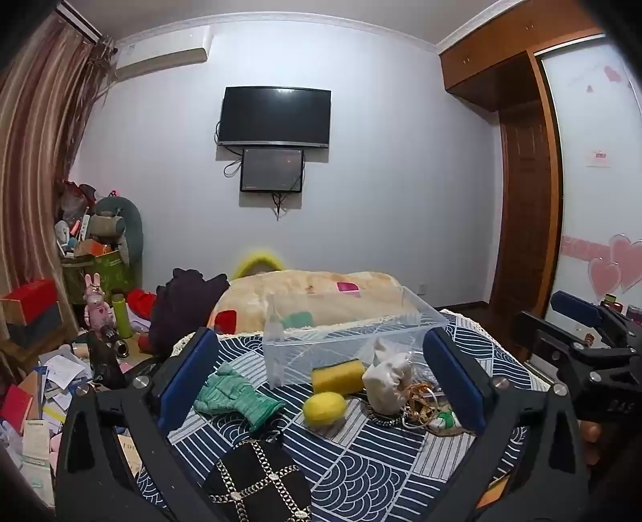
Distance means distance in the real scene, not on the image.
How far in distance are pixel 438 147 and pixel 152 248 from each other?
2.332 metres

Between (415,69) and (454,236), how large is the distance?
151.4 centimetres

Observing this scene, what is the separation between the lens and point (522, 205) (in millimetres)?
1621

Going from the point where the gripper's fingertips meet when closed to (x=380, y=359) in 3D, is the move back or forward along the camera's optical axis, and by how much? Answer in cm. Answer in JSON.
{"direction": "forward", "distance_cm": 12.8}

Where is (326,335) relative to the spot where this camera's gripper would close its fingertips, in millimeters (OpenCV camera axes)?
(8, 99, 293)

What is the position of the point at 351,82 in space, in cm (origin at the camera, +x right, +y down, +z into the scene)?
(21.9, -131.4, 147.5)

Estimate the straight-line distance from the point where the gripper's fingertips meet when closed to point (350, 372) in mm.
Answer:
173

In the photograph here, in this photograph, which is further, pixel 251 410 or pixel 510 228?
pixel 510 228

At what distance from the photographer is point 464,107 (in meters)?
1.681

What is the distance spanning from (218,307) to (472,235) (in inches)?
84.21

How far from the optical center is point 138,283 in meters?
1.445

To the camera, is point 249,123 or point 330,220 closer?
point 249,123

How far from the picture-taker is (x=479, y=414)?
0.058 meters

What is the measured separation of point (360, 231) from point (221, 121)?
1.233m

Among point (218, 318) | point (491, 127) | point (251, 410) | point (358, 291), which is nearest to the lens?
point (251, 410)

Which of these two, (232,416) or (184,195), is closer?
(232,416)

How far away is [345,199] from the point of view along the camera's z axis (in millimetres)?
1664

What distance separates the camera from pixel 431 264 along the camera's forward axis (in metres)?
1.918

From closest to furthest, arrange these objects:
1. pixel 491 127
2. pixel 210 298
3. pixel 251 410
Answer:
pixel 251 410, pixel 210 298, pixel 491 127

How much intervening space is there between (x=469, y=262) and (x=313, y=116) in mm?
1827

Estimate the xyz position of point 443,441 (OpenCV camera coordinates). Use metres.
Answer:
(0.131, 0.195, 0.187)

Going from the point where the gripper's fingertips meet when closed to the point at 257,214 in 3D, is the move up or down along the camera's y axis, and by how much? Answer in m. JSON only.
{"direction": "up", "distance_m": 0.334}

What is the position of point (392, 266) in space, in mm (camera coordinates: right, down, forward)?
(546, 46, 1846)

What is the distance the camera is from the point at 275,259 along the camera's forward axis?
1.643 metres

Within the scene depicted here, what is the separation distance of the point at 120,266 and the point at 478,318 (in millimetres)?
2948

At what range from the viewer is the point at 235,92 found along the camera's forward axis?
4.241ft

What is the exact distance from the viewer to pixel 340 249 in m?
1.735
